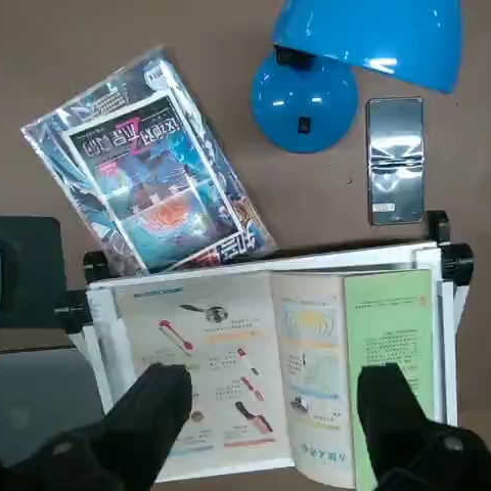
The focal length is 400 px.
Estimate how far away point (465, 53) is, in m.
0.514
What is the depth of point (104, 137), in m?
0.487
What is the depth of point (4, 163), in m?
0.526
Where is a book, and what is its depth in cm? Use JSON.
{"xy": [276, 358], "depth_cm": 45.4}
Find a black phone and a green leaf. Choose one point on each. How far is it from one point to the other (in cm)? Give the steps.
Black phone: at (394, 158), depth ~ 53.3 cm
Green leaf: at (394, 348), depth ~ 39.9 cm
Offset across the image ~ 22.6 cm
Depth offset = 53.3 - 39.9 = 13.4 cm
Total distance = sqrt(offset across the image**2 + depth offset**2) = sqrt(22.6**2 + 13.4**2) = 26.3 cm
